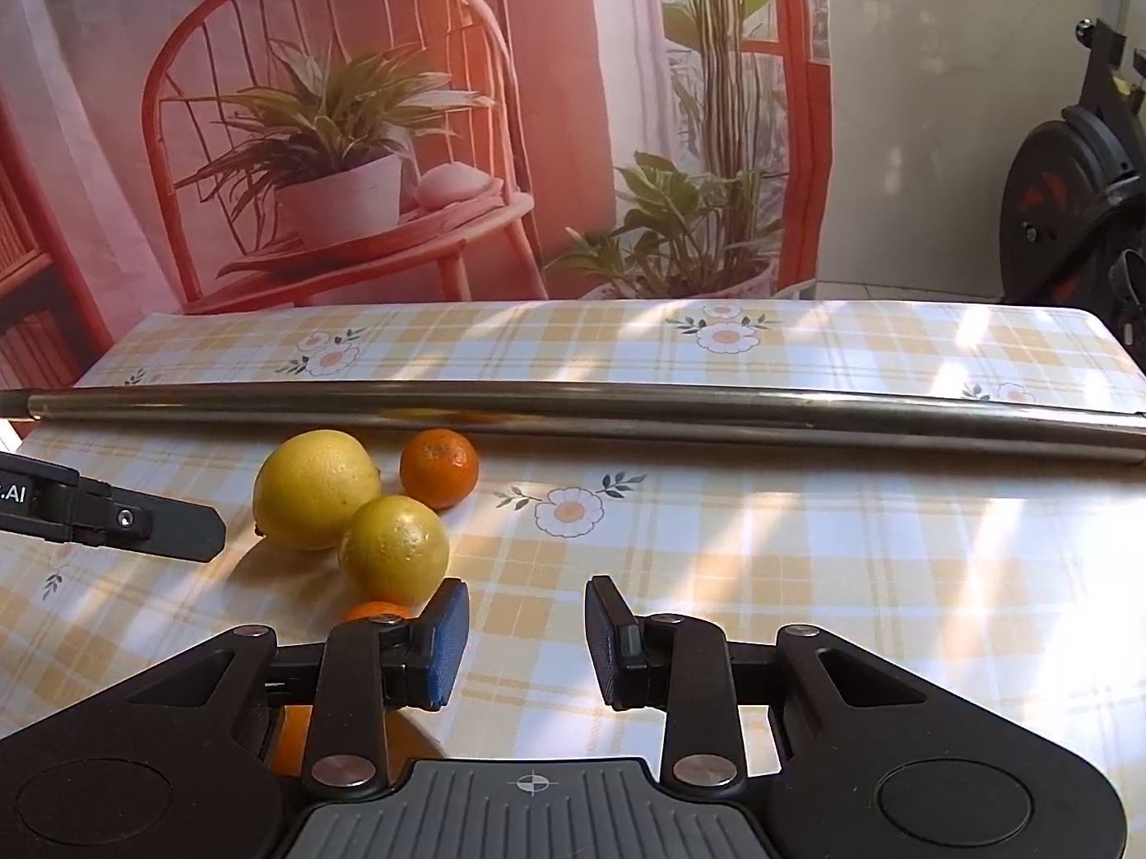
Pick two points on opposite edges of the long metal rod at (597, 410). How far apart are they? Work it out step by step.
Physical size ≈ 2.6 cm
Opposite edges: (597, 437), (599, 383)
Size in the image = √((599 − 597)² + (437 − 383)²) = 54 px
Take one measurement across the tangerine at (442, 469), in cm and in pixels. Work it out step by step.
Physical size ≈ 3.8 cm
Opposite edges: (404, 448), (474, 487)
Size in the image = √((474 − 404)² + (487 − 448)²) = 80 px
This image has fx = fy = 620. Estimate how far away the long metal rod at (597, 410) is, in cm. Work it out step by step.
Distance from the camera = focal length × physical size ÷ size in the image = 620 × 2.6 ÷ 54 = 29.9 cm
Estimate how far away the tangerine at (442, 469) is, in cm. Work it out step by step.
Distance from the camera = focal length × physical size ÷ size in the image = 620 × 3.8 ÷ 80 = 29.4 cm
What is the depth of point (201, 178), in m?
0.536
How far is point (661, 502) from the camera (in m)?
0.273
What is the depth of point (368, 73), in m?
0.532
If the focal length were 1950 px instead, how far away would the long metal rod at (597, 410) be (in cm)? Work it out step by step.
Distance from the camera = focal length × physical size ÷ size in the image = 1950 × 2.6 ÷ 54 = 93.9 cm
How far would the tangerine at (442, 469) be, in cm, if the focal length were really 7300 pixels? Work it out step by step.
Distance from the camera = focal length × physical size ÷ size in the image = 7300 × 3.8 ÷ 80 = 346.8 cm
